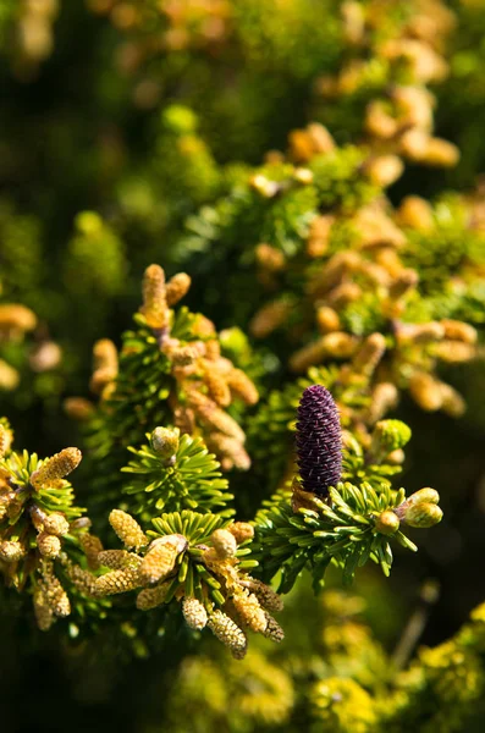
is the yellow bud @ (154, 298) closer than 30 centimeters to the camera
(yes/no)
no

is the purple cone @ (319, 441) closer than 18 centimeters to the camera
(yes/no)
no

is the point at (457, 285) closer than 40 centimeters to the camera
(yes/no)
no

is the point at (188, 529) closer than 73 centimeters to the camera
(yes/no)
yes

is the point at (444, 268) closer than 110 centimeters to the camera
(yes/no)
yes

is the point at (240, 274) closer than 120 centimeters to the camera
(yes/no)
yes

